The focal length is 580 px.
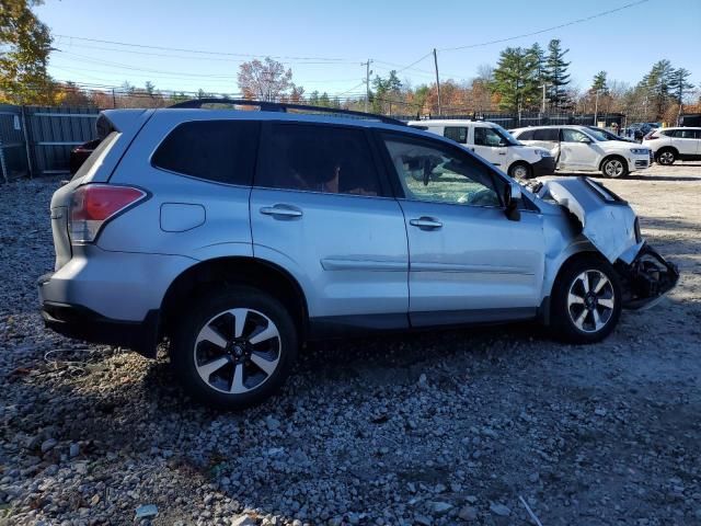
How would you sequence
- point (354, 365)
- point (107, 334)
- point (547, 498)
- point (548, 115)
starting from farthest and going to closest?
point (548, 115), point (354, 365), point (107, 334), point (547, 498)

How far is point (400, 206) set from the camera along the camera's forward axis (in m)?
3.91

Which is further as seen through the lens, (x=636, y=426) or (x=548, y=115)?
(x=548, y=115)

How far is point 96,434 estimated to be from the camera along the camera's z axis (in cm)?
334

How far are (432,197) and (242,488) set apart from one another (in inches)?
90.0

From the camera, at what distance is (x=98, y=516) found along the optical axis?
105 inches

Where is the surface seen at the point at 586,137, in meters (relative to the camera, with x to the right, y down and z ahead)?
(8.17, -4.34, 20.14)

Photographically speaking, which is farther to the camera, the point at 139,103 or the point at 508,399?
the point at 139,103

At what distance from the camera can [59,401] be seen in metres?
3.71

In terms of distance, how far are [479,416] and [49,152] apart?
18.6m

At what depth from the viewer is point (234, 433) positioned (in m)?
3.38

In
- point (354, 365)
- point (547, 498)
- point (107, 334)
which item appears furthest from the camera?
point (354, 365)

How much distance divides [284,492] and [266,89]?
7646cm

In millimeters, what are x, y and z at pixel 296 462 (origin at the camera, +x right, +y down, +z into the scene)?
(-290, 1071, 3117)

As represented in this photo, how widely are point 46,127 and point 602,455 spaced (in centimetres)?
1940

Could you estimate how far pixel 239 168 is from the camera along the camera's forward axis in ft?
11.8

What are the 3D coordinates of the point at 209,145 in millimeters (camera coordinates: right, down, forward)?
(-870, -727, 3596)

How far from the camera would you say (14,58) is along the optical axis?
3170 centimetres

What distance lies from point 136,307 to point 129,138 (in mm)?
1002

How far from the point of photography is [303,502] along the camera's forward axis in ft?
9.14

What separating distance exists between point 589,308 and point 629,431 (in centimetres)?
148

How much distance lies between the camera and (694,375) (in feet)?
13.7
